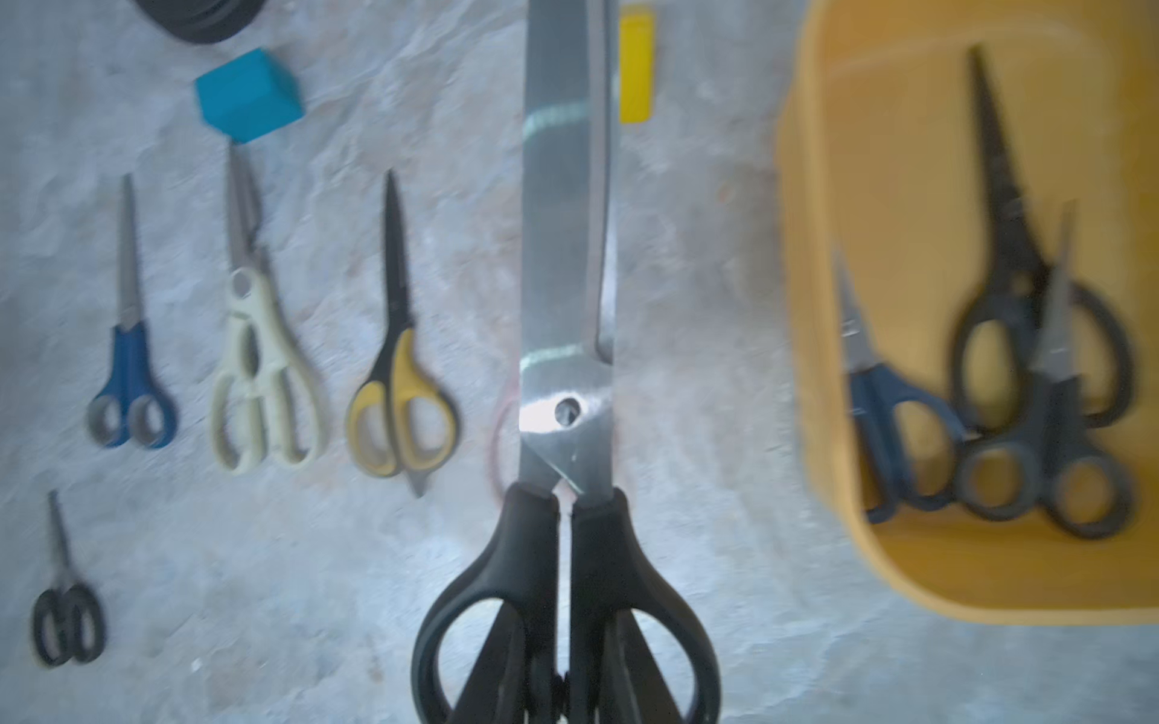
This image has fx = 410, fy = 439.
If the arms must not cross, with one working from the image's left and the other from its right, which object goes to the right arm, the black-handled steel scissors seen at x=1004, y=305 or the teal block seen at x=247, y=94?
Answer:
The black-handled steel scissors
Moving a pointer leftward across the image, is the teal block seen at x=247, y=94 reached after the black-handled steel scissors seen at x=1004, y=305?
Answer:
Yes
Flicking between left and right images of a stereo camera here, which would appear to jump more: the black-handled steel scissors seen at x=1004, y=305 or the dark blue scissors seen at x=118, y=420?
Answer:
The black-handled steel scissors
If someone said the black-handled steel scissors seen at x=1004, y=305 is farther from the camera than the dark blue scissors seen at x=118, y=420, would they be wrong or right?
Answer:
Wrong
